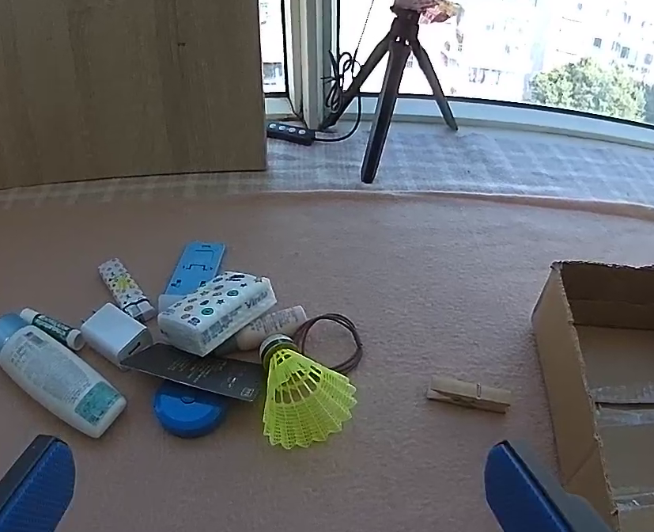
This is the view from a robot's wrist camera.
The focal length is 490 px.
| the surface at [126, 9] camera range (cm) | 44 |
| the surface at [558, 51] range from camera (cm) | 62 |
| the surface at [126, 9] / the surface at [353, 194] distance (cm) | 32 |
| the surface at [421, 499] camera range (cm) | 27 |
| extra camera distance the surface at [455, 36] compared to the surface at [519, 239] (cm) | 15 |
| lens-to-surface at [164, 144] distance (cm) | 52 |
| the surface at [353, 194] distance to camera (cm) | 50 |
